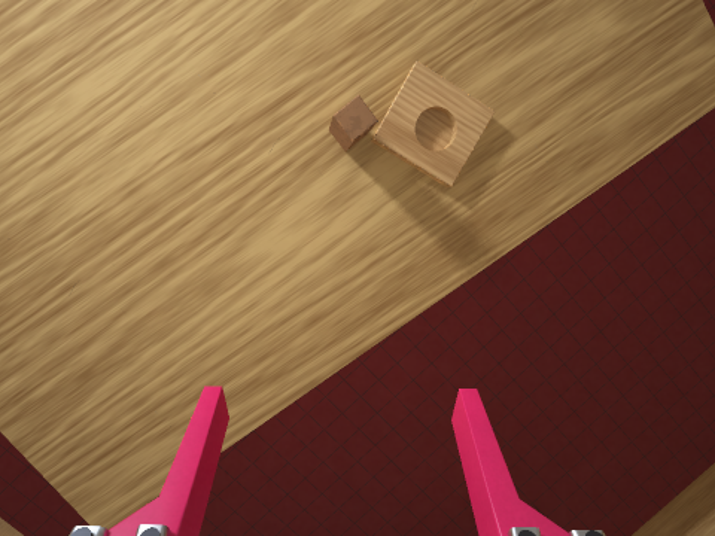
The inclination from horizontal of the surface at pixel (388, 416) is 0 degrees.
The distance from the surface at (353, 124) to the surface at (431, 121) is 85 mm.
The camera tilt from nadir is 11 degrees.
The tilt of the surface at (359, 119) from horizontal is 0 degrees.
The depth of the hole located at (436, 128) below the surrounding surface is 10 mm.
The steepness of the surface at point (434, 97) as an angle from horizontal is 0 degrees.
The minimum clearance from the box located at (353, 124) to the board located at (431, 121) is 5 mm.
